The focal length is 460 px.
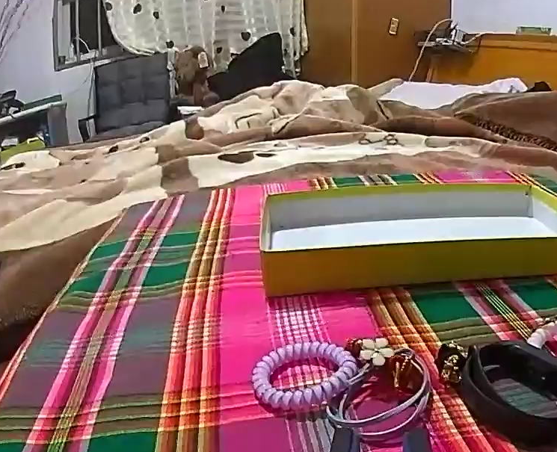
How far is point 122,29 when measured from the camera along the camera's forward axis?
2462mm

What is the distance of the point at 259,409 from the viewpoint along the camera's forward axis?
21.2 cm

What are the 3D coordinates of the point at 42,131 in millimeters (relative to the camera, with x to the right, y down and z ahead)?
(-1313, -568, 2275)

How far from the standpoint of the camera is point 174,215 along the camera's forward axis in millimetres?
533

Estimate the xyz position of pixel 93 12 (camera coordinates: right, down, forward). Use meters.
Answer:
(-1.194, -1.351, 2.477)

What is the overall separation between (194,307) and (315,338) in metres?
0.095

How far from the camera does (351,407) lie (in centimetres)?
20.6

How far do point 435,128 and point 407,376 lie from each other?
114.8 centimetres

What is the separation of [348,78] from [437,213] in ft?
6.421

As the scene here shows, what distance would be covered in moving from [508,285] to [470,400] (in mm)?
147

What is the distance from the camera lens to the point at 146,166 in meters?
1.032

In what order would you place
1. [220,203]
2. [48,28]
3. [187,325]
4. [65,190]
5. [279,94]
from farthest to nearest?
[48,28] > [279,94] > [65,190] > [220,203] > [187,325]

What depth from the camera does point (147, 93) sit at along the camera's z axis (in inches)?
100.82

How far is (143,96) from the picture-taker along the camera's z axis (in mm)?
2558

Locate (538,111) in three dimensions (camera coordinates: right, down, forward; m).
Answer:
(0.635, -0.323, 1.017)

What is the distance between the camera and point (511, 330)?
0.820 feet

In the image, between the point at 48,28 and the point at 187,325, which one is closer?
the point at 187,325

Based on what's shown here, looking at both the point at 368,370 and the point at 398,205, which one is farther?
the point at 398,205

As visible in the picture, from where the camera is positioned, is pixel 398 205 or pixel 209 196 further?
pixel 209 196

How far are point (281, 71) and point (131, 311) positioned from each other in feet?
8.775

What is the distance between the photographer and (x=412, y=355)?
214 mm

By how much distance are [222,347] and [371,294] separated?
0.358 feet

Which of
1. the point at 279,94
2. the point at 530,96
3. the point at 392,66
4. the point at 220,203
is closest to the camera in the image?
the point at 220,203
